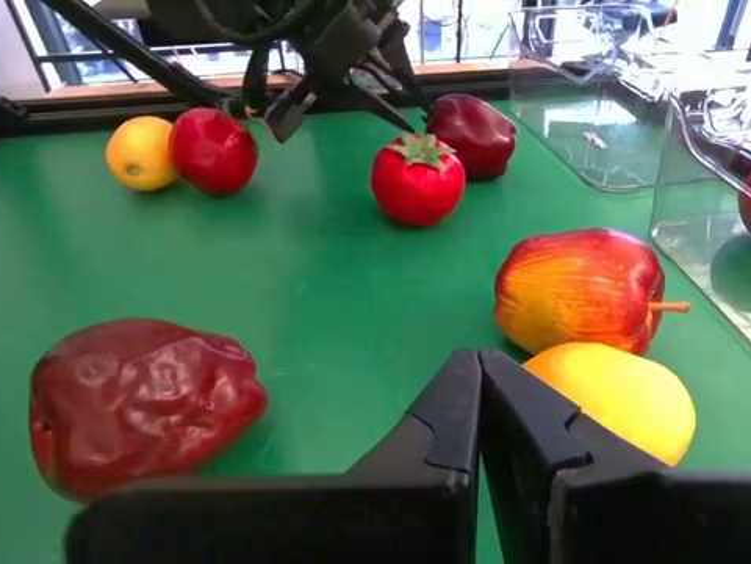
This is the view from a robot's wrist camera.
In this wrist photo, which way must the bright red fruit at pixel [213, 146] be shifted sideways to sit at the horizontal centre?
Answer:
right
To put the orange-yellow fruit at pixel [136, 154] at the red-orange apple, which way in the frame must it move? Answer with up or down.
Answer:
down
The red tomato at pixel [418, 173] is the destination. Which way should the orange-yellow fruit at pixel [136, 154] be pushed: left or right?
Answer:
right
